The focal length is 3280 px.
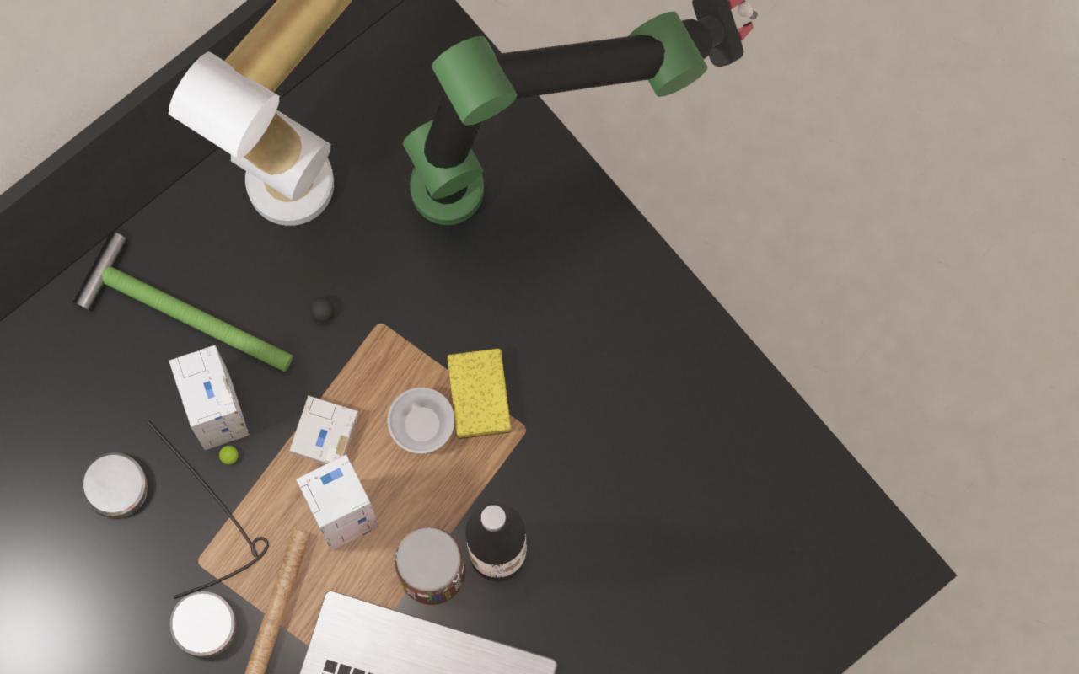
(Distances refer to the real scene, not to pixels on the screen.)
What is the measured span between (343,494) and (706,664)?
54.5cm

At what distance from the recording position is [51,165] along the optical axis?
14.184ft

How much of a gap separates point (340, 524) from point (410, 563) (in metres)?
0.11

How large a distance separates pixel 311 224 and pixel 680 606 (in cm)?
72.1

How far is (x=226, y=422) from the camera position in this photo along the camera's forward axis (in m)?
4.27

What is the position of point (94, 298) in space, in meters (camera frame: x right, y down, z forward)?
(-0.599, -0.052, 4.417)

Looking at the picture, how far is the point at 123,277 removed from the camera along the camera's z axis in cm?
441.7

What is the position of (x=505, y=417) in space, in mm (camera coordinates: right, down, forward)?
(-45, 107, 4369)

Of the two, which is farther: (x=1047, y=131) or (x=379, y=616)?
(x=1047, y=131)

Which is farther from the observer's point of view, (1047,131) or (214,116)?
(1047,131)

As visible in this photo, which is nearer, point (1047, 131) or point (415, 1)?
point (415, 1)

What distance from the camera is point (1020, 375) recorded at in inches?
206.27

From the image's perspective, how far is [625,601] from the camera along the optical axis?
14.248 feet

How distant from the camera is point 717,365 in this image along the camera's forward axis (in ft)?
14.47

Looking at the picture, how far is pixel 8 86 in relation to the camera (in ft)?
17.57

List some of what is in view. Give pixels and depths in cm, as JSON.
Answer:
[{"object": "box", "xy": [209, 398], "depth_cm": 423.1}, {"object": "bowl", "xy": [421, 420], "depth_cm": 439.2}]

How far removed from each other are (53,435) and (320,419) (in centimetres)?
36.1

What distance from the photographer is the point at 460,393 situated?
437.6 cm
